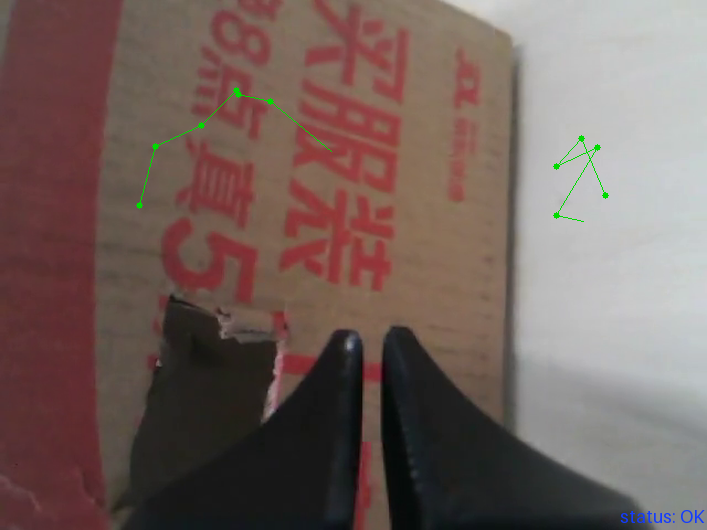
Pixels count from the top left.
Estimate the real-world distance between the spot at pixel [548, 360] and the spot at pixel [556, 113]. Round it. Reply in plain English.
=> 9 cm or so.
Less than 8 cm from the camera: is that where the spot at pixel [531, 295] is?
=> Nope
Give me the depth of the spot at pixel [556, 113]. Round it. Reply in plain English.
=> It's roughly 20 cm from the lens.
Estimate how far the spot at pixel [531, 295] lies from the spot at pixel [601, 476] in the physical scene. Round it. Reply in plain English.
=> 6 cm or so.
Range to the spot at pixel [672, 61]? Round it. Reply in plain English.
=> Depth: 16 cm.
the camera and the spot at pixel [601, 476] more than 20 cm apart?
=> Nope
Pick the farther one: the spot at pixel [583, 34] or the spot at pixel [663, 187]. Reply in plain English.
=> The spot at pixel [583, 34] is further away.
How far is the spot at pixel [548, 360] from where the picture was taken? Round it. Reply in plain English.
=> It's about 18 cm away.
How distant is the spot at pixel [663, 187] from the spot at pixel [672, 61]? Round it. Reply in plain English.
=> 4 cm or so.
